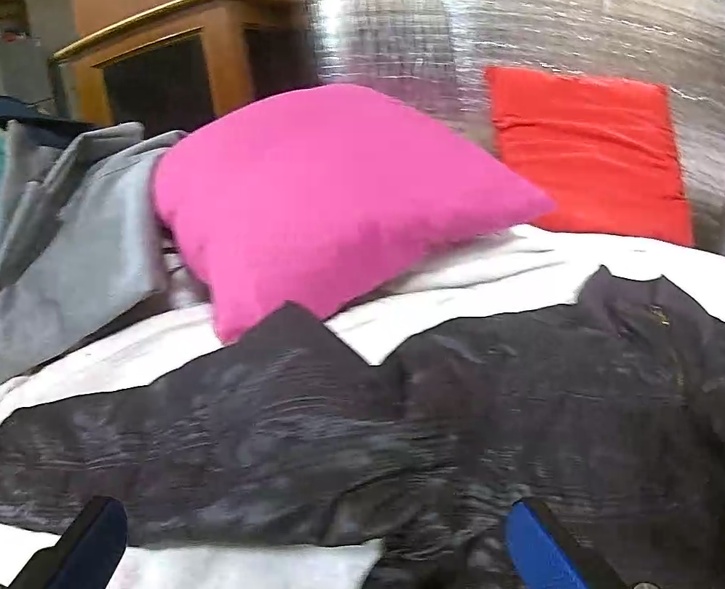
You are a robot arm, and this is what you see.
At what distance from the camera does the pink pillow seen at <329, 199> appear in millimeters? Measured from the camera, the pink pillow seen at <329, 199> is 429 mm away.
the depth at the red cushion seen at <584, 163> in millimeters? The photo places the red cushion seen at <584, 163> at a depth of 725 mm.
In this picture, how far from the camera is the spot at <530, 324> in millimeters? The range from the camera to the spot at <530, 324> is 390 mm.
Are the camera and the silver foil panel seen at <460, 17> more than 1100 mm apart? nope
